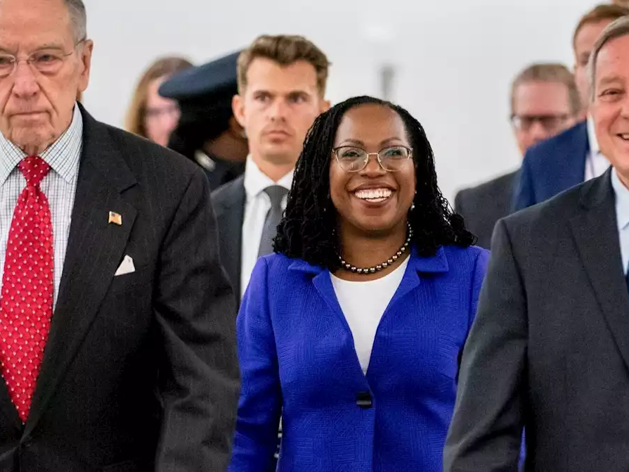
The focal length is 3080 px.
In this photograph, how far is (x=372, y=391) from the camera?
27.2 feet

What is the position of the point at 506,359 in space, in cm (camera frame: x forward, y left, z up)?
(691, -43, -28)

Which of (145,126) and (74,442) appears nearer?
(74,442)

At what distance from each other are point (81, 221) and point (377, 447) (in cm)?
129

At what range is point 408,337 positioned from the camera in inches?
326

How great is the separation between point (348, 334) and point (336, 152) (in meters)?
0.75

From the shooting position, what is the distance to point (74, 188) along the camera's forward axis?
760cm

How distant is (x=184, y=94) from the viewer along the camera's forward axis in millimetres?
12550

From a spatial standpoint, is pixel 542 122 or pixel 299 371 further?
pixel 542 122

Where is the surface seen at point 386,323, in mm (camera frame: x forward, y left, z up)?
(8349, -194, -238)

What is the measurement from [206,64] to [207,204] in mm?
5464

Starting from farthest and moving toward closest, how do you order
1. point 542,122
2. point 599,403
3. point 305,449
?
point 542,122, point 305,449, point 599,403

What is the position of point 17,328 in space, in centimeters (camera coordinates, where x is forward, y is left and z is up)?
(724, 70, -22)

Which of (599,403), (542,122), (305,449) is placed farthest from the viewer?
(542,122)

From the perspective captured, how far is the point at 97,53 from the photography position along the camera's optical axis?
16.8 meters

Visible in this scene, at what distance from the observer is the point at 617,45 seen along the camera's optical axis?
24.1 ft

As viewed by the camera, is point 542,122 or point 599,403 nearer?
point 599,403

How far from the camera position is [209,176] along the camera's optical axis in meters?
12.7

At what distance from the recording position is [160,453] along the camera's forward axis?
7363mm

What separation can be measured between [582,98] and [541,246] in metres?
6.10

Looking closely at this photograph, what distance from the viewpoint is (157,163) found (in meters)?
7.72

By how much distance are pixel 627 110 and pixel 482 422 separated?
33.6 inches

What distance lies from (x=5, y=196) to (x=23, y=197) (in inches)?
3.7
